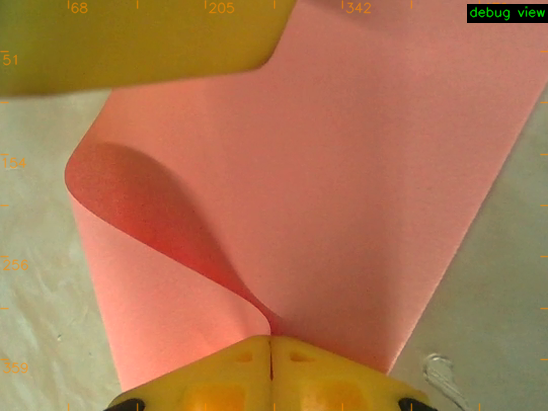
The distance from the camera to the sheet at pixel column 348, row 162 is 8.3 cm.
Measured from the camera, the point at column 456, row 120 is 7.2 cm away.
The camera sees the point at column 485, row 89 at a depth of 7.0 cm.
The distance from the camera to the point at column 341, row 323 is 8.6 cm.
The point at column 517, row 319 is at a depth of 7.0 cm.
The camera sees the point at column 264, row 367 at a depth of 7.4 cm.
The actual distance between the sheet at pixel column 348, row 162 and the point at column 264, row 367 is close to 4.4 cm.
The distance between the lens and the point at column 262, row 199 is 9.3 cm.
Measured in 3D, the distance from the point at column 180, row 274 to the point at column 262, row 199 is 3.3 cm.
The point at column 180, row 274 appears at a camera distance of 10.6 cm.
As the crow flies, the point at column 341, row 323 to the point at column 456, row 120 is 4.7 cm.
